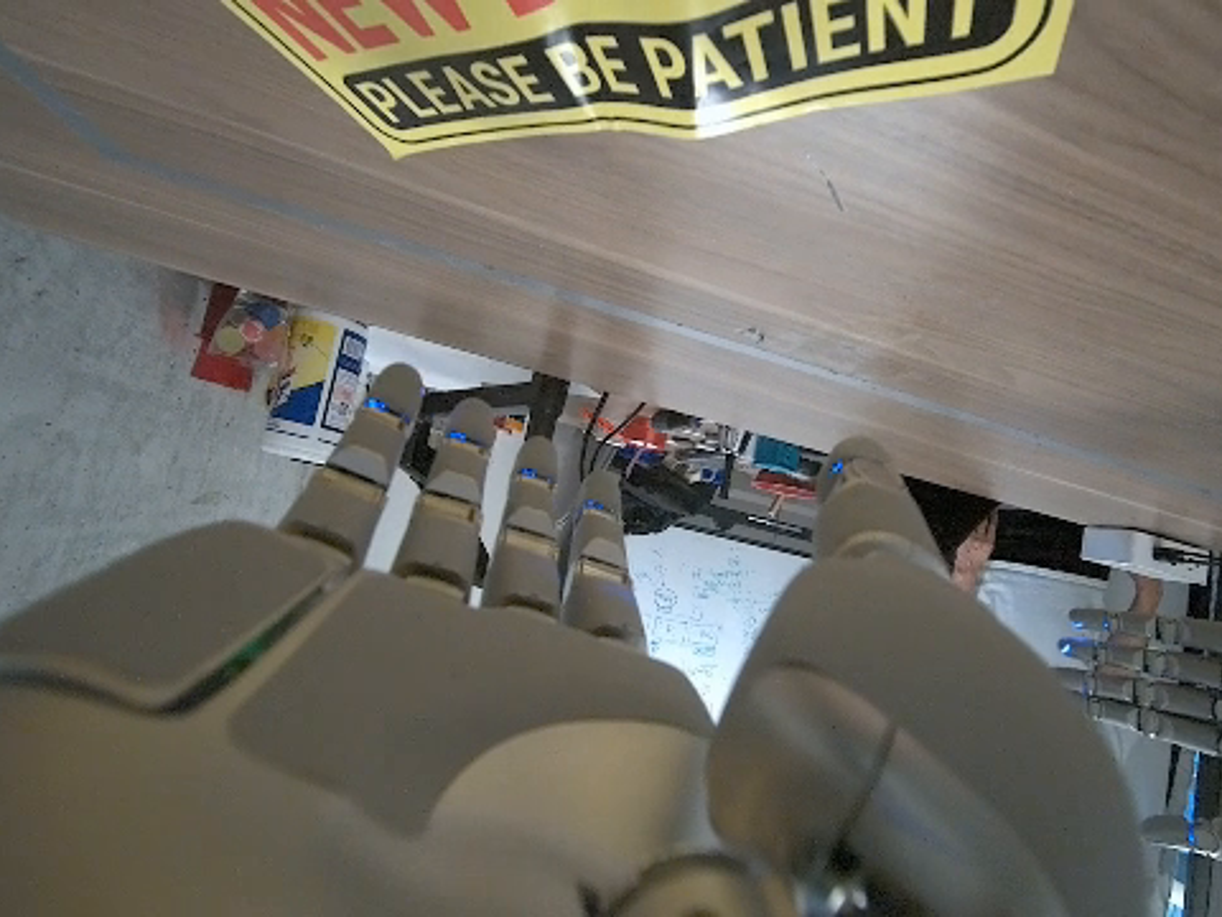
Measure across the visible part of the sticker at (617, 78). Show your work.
True size ≈ 26.1 cm
Endpoints: (311, 78), (1029, 78)
Size in pixels = 1029 - 311 = 718 px
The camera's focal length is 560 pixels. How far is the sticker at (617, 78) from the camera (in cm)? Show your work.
Depth = focal length · true size / size in pixels = 560 · 26.1 / 718 = 20.4 cm
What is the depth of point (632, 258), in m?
0.327
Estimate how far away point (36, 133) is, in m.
0.343
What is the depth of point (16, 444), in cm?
60.4
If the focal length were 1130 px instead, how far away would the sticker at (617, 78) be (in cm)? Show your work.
Depth = focal length · true size / size in pixels = 1130 · 26.1 / 718 = 41.1 cm
